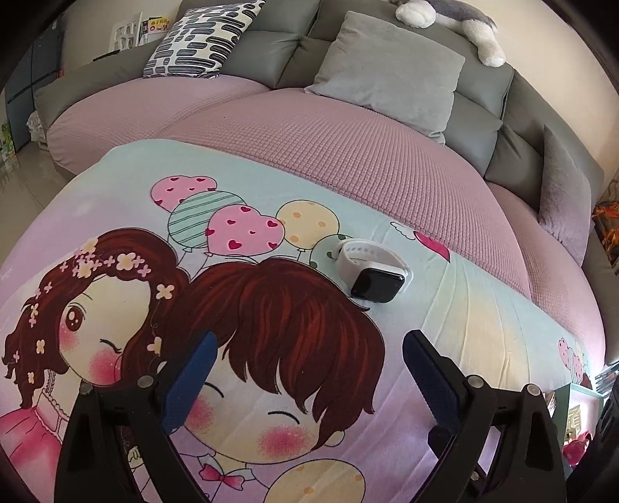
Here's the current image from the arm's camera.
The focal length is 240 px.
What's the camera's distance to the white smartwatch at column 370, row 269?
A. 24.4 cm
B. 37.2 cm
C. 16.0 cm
C.
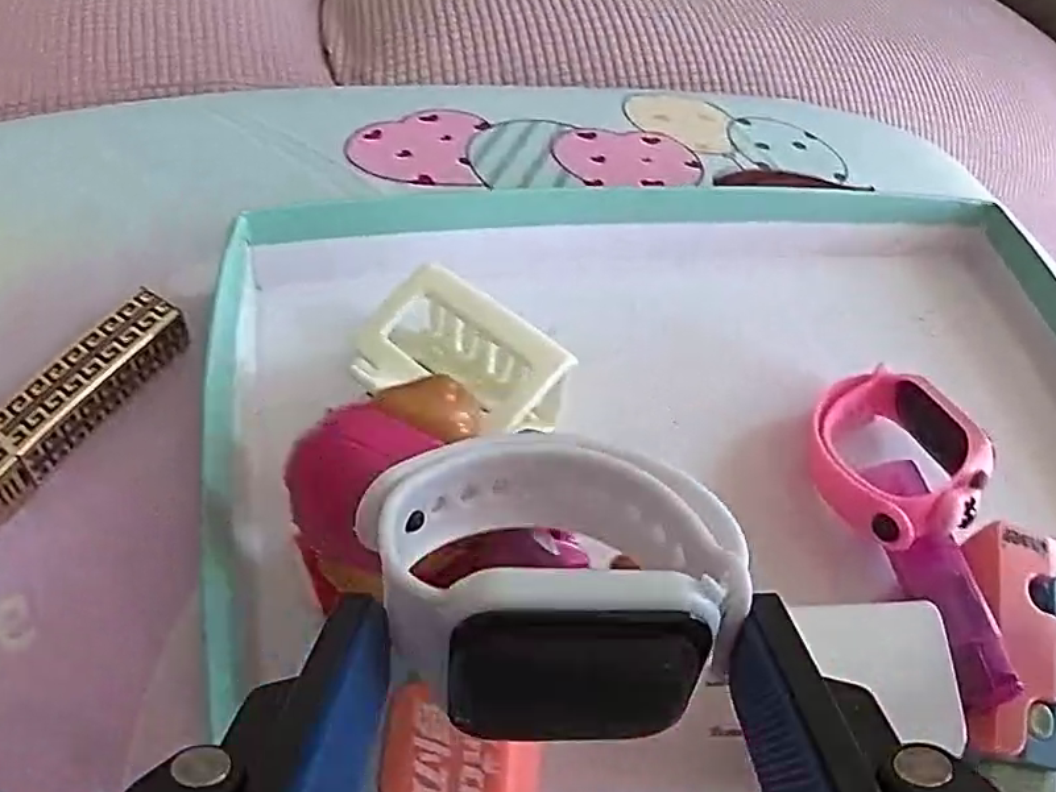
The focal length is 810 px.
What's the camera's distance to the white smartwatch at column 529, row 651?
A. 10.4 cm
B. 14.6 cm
A.
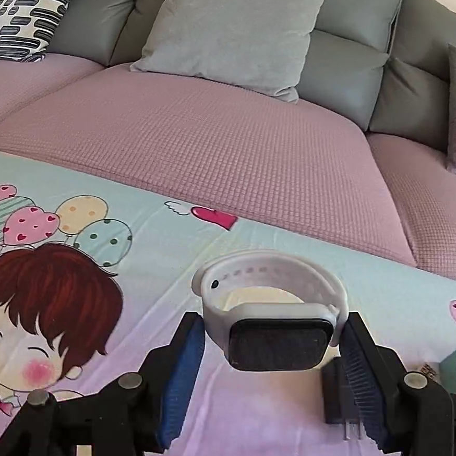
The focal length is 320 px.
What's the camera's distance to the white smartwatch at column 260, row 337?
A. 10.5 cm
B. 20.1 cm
A.
